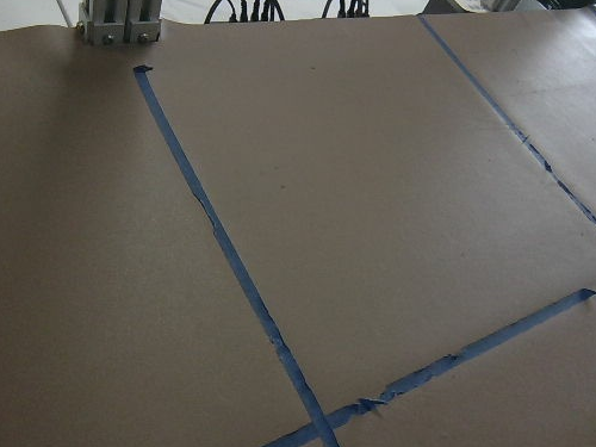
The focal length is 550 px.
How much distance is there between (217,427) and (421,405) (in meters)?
0.15

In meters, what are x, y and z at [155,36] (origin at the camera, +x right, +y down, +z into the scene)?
(-0.133, -0.175, 0.515)

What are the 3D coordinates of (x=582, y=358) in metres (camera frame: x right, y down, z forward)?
(0.239, 0.113, 0.473)

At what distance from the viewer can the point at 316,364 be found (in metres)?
0.39

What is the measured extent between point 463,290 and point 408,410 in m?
0.13

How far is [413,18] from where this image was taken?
0.73 metres

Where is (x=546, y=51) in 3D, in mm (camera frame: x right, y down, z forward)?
(353, -244, 800)

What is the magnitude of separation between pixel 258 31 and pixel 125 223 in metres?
0.30

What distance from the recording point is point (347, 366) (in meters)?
0.39

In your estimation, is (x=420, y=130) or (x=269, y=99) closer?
(x=269, y=99)

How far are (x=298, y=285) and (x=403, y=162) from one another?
196 mm

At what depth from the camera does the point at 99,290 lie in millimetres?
362

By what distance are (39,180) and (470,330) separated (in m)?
0.35

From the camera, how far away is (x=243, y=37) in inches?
22.81

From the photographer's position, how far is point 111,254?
380mm

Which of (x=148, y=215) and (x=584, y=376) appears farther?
(x=584, y=376)

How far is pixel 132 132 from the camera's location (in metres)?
0.45

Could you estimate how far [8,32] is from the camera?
46.8cm

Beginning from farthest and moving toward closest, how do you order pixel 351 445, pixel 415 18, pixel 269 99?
pixel 415 18, pixel 269 99, pixel 351 445

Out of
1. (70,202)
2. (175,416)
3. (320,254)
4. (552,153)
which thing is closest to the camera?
(175,416)

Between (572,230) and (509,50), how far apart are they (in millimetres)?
310

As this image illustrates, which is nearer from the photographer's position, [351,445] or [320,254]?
[351,445]

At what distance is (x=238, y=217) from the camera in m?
0.44
